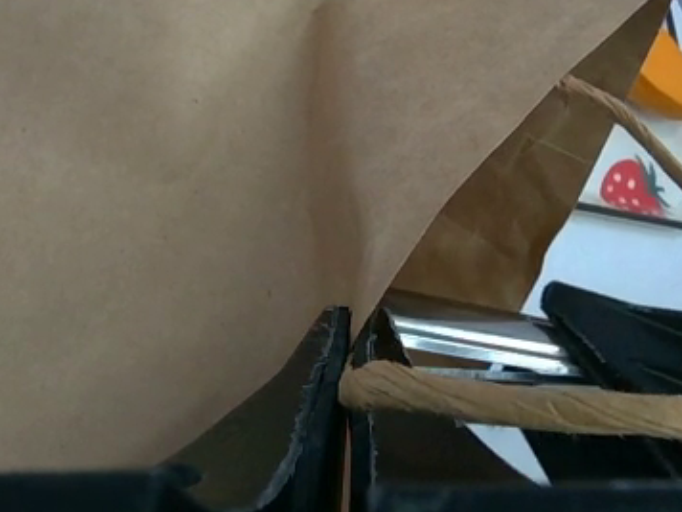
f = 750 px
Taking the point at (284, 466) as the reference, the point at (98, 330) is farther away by 7.6 in.
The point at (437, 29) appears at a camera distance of 7.4 in.
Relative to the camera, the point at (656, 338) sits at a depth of 9.0 in.
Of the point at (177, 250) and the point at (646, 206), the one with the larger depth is the point at (646, 206).
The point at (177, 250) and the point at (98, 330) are 1.5 in apart.
